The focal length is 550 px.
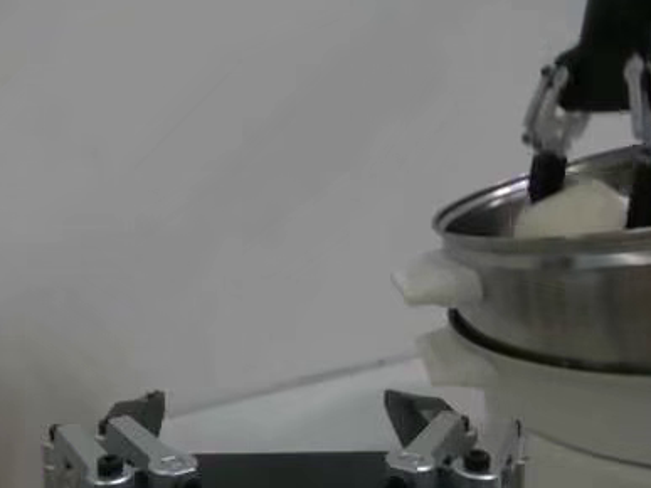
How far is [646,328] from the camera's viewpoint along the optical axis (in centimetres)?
28.1

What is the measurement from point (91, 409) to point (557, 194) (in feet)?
2.12

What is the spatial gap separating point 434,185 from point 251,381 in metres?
0.34

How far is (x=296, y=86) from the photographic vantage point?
67.1cm

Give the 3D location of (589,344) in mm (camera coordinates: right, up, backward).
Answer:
(133, -52, -301)

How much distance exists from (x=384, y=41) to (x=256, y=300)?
0.35 meters

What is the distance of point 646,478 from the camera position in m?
0.30

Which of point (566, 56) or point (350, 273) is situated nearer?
point (566, 56)

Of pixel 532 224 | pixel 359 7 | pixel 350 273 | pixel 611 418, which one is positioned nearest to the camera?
pixel 611 418

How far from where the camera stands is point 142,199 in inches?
26.99

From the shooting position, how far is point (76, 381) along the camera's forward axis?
0.72 m

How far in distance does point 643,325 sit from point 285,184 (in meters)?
0.47

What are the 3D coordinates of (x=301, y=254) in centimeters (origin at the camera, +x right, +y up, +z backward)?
(-3.2, -1.4, -70.8)

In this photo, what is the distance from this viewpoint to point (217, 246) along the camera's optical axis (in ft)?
2.30

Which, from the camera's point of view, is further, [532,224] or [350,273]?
[350,273]

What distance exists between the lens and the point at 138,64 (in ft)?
2.16

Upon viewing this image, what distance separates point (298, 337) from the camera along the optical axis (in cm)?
72.7

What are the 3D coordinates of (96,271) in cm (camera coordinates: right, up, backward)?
(-30.4, -3.6, -69.9)

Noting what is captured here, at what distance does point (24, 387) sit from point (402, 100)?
2.084 feet

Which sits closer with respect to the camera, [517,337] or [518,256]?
[518,256]

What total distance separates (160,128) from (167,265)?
0.17 m

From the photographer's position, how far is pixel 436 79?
2.223 feet

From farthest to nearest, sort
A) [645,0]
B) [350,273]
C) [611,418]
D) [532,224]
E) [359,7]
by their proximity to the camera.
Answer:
[350,273], [359,7], [532,224], [645,0], [611,418]
